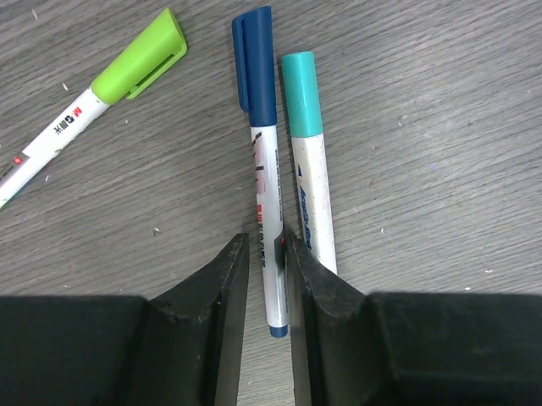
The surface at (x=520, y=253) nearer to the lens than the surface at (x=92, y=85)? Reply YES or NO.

NO

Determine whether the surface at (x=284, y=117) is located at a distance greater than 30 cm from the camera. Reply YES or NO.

NO

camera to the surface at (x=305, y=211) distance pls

13.9 cm

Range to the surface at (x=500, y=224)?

14.3 cm

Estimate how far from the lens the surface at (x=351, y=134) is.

13.5 cm

